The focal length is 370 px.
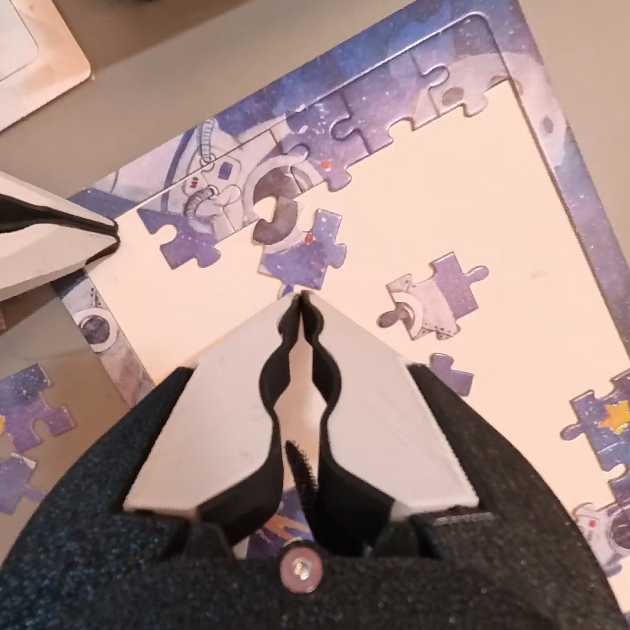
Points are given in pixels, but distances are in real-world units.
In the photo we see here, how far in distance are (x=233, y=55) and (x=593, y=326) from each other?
0.188 metres

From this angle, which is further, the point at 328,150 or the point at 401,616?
the point at 328,150

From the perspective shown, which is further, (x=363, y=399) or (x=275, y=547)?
(x=275, y=547)

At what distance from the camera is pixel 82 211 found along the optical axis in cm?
13.9

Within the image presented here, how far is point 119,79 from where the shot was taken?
147 mm

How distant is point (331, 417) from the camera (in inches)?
3.14

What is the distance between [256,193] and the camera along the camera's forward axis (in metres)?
0.153

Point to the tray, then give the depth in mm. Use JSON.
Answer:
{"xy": [509, 214], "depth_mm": 160}

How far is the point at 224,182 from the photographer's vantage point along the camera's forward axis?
0.499 feet

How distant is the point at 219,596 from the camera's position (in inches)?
1.84

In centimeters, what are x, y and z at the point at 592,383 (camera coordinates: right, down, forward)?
(12.3, 3.1, 16.7)

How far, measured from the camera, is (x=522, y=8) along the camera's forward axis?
15.5 centimetres

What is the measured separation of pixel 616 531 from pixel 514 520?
0.170 meters

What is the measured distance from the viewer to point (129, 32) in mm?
146

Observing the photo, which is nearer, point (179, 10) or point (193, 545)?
point (193, 545)

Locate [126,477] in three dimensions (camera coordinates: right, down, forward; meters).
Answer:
(-0.035, 0.030, 0.066)

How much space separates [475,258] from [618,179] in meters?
0.067

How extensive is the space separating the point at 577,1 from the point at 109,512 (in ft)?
0.753
